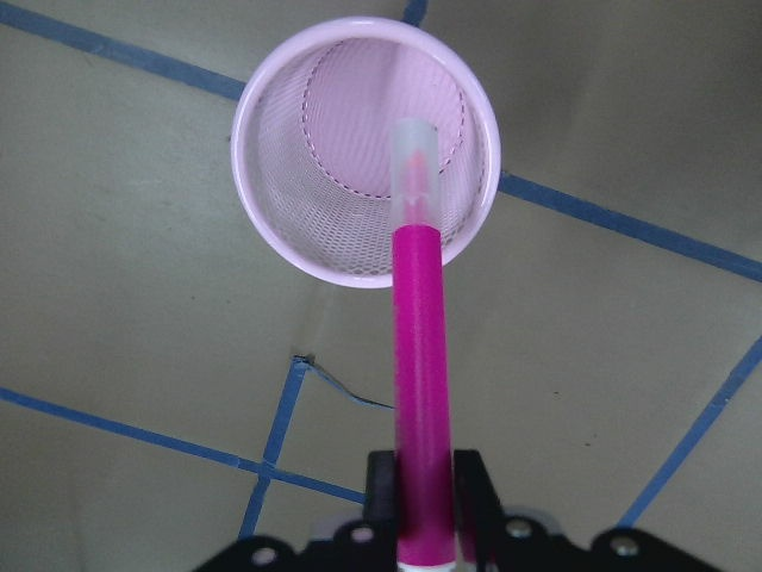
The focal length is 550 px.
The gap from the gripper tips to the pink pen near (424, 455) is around 0.8 in.
